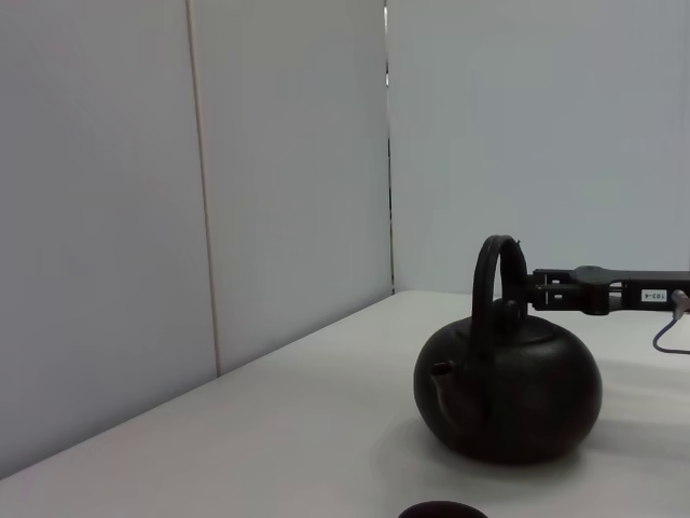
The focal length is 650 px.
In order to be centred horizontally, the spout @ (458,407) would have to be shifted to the left.
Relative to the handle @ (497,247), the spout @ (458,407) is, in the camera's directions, 3.4 centimetres left, 10.5 centimetres down and 3.7 centimetres back.
